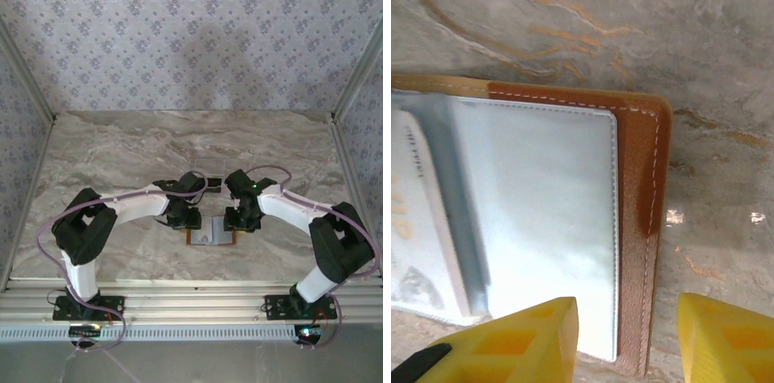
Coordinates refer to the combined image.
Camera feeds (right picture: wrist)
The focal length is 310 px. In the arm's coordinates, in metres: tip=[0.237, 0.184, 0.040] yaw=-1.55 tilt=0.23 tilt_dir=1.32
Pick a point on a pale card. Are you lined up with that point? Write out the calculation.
Pale card: pixel (400, 215)
Where the gripper would land: (637, 278)
Error right in the picture ≈ -0.090 m
Error up in the picture ≈ 0.018 m
Picture right, in the arm's axes = (cos(yaw), sin(yaw)) = (cos(-1.55), sin(-1.55)) = (0.021, -1.000)
Picture up, in the arm's axes = (-sin(yaw), cos(yaw)) = (1.000, 0.021)
Move = error right × picture right + error up × picture up = -0.090 × (0.021, -1.000) + 0.018 × (1.000, 0.021) = (0.016, 0.090) m
New position = tip + move = (0.237, 0.184) + (0.016, 0.090) = (0.253, 0.274) m
Length of the move = √(0.016² + 0.090²) = 0.091 m
Lined up (within 0.02 m)? 0.091 ≥ 0.02, so no
